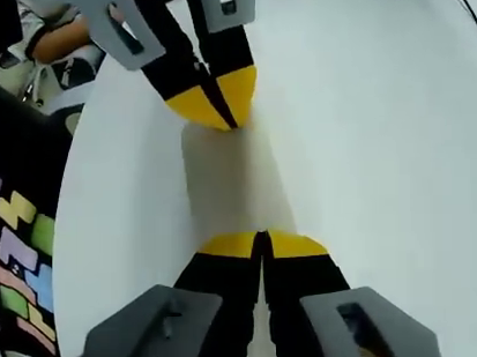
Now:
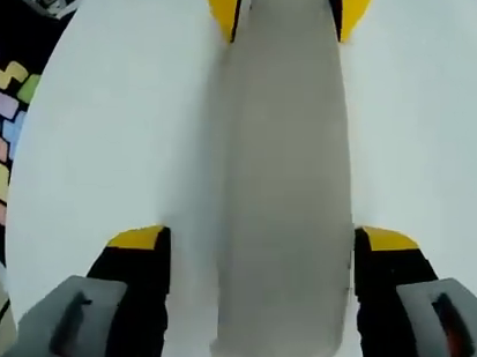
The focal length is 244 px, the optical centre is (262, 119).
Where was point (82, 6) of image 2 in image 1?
[79, 139]
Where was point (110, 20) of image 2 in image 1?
[124, 182]
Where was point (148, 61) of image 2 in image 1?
hidden
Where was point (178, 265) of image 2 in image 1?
out of view
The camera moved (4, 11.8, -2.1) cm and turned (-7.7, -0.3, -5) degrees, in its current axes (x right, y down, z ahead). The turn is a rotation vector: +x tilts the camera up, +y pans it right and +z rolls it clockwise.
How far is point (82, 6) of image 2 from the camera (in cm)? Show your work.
In image 1: (79, 139)
Lens distortion: too large to triangulate
Depth: about 21.5 cm
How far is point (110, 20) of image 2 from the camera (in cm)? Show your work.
In image 1: (124, 182)
Lens distortion: too large to triangulate
Depth: about 19.5 cm
